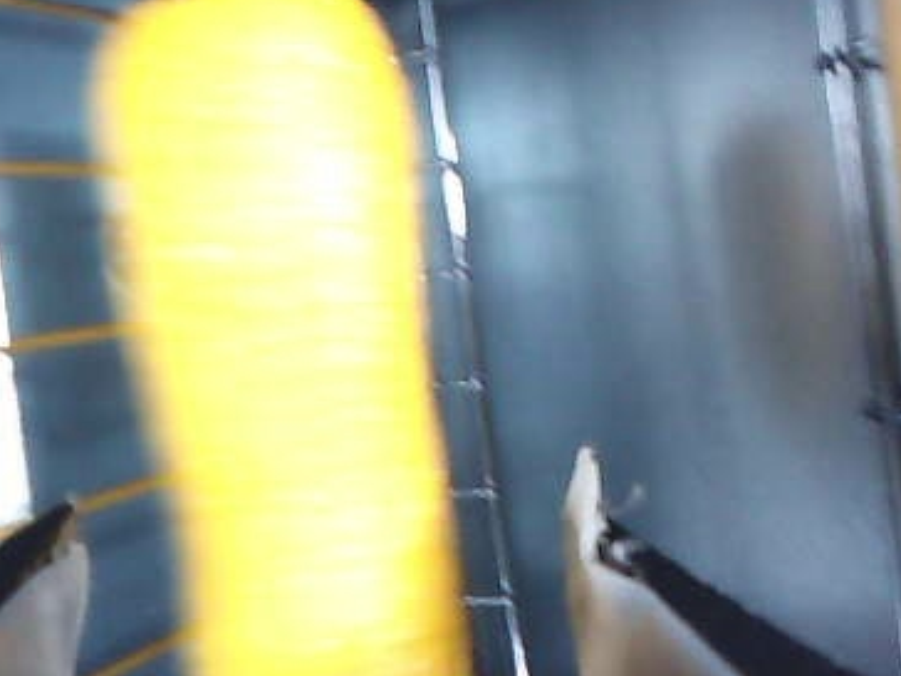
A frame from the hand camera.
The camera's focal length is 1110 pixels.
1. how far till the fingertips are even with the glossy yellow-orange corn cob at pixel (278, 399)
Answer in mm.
13 mm ahead.
